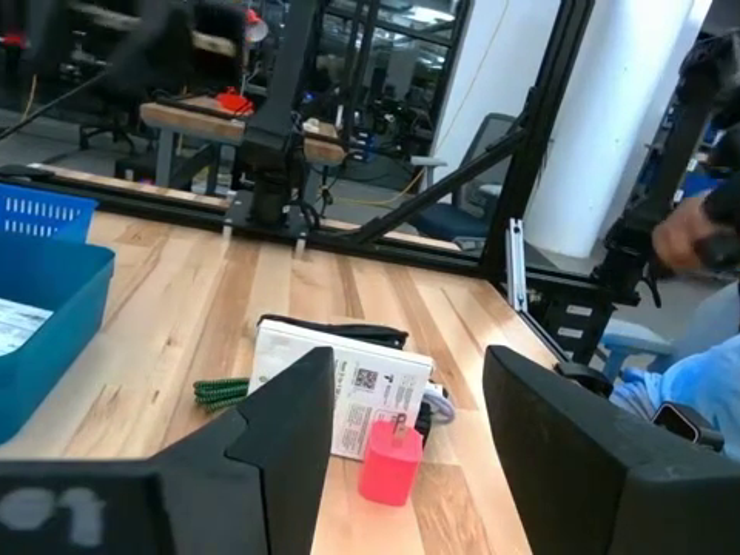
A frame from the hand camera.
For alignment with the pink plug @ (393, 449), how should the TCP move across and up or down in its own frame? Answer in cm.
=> right: 0.5cm / down: 15.1cm
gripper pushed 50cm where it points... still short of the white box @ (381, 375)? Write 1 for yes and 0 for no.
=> 0
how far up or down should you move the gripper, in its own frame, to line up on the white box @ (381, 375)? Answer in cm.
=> down: 11.7cm
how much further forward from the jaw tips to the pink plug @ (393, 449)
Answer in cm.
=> ~16.4cm
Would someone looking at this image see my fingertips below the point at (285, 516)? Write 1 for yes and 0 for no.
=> 0
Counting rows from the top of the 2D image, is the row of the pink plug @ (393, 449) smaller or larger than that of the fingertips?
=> larger
